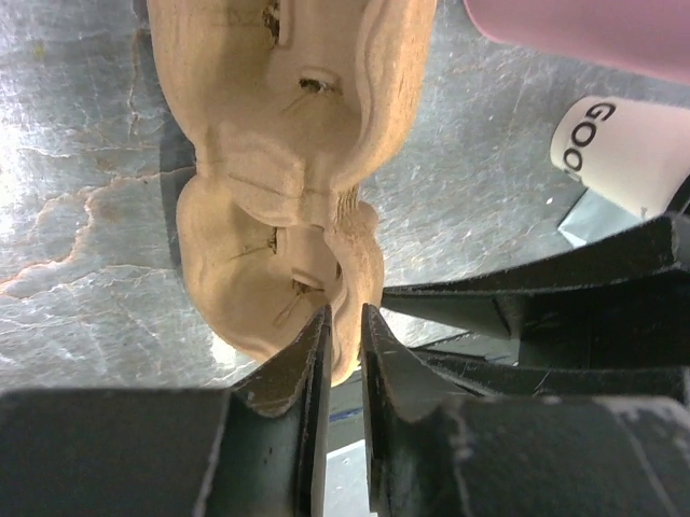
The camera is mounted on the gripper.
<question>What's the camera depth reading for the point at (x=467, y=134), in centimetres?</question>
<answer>28.8</answer>
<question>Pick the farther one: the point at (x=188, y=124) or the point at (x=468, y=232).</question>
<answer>point at (x=468, y=232)</answer>
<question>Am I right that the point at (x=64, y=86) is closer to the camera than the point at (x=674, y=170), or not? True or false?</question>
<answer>true</answer>
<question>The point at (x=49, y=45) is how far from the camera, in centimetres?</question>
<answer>15.5</answer>
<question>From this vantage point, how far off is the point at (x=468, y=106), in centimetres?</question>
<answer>27.5</answer>
